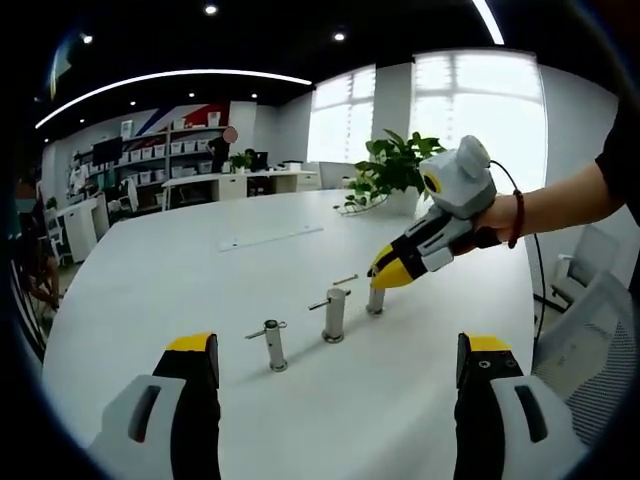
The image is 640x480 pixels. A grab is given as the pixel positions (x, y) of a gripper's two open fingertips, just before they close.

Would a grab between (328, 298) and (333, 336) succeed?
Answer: Yes

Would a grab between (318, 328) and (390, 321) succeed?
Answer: No

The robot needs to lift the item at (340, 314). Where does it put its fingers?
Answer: [[312, 328], [349, 306]]

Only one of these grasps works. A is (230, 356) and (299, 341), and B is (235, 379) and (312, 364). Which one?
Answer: A

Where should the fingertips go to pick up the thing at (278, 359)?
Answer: [[259, 366], [286, 340]]

